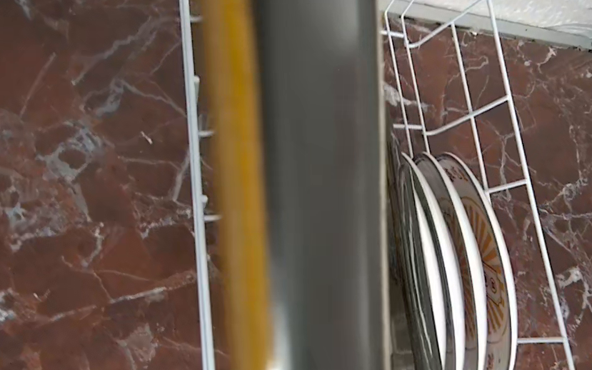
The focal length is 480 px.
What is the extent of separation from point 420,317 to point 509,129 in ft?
1.494

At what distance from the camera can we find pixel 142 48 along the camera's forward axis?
1.518 feet

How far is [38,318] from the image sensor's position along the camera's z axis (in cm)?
38.8

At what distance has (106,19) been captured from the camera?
1.499 ft

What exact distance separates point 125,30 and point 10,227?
18.5 cm

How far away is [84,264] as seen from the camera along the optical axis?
406 millimetres

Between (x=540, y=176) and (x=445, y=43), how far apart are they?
0.718ft

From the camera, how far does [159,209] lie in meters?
0.437

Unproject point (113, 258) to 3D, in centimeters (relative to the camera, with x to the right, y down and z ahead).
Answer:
(-14.4, 5.4, 41.5)

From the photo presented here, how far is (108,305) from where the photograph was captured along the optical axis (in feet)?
1.335

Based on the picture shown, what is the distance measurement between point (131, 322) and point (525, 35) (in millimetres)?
664

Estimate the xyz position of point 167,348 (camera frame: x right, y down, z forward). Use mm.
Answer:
(-101, 123, 416)

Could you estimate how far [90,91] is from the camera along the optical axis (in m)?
0.437

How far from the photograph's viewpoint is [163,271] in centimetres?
42.7

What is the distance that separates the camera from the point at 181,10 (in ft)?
1.575

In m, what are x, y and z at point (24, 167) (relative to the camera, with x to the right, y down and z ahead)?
(-0.209, -0.015, 0.406)

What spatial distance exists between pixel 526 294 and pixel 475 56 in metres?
0.303
